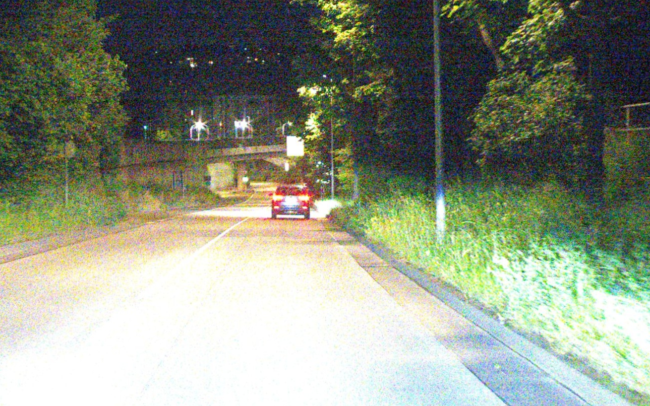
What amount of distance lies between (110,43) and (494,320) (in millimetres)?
34137

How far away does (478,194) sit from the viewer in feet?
134

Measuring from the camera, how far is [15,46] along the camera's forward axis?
146 ft

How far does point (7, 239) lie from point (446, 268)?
12.3 meters

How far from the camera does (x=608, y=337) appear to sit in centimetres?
1228

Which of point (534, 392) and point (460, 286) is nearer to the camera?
point (534, 392)

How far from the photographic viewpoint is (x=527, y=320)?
15.7 meters

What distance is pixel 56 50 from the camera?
149 ft

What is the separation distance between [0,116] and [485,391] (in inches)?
1269

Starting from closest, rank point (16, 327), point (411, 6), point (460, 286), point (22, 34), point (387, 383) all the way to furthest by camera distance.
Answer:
point (387, 383) < point (16, 327) < point (460, 286) < point (411, 6) < point (22, 34)

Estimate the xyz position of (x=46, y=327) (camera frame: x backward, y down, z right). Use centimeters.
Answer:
(-1750, 126, -283)

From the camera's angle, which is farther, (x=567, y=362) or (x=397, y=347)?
(x=397, y=347)

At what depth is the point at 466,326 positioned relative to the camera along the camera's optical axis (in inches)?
707

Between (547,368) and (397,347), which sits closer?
(547,368)

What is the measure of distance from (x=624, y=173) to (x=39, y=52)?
2275cm

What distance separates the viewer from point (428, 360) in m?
14.6

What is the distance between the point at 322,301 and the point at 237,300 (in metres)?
1.19

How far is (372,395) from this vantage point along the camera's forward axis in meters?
12.1

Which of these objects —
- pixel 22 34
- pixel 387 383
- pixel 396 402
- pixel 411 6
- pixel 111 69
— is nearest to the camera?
pixel 396 402

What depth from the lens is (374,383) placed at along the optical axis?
12.9 meters

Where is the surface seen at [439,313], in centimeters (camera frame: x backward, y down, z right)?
(-1967, 125, 130)

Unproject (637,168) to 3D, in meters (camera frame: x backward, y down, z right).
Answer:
(-27.30, -0.54, 4.91)

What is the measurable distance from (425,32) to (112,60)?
53.7ft
